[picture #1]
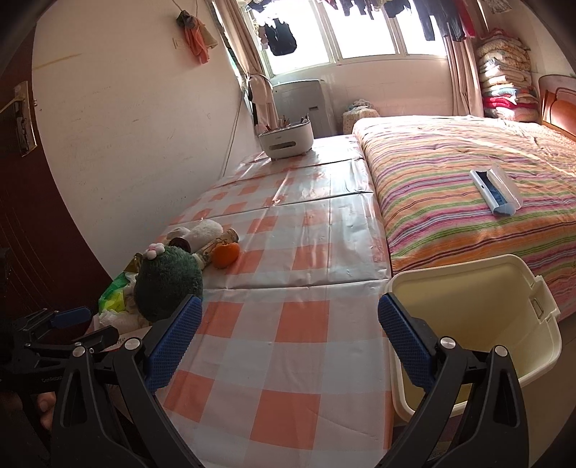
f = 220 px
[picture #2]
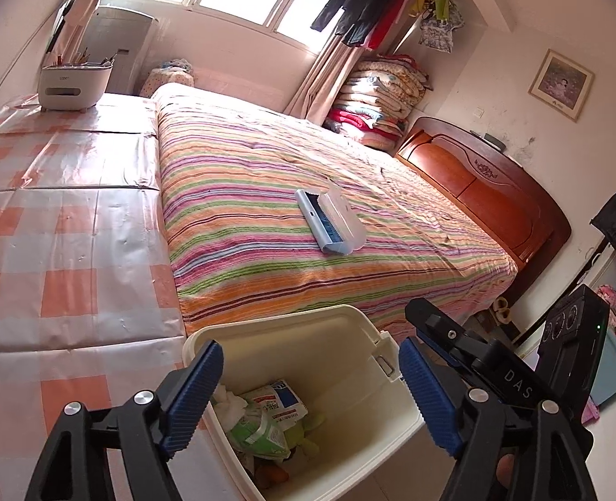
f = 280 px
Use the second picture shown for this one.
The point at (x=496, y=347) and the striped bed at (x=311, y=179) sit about 0.569 metres from each other.
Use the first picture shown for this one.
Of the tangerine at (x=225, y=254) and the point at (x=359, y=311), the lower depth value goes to the point at (x=359, y=311).
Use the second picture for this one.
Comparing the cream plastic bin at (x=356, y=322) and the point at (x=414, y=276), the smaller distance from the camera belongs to the cream plastic bin at (x=356, y=322).
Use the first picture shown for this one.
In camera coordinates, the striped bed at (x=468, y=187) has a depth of 0.332 metres.
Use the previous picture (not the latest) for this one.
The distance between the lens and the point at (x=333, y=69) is 1.996 metres.
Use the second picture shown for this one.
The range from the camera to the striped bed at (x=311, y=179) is 0.630 metres.
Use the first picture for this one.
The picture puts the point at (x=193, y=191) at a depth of 0.969 metres.
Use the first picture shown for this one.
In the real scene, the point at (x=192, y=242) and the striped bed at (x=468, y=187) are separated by 0.556 metres, point to point.
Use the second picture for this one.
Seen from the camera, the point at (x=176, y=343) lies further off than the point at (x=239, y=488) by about 0.070 metres.
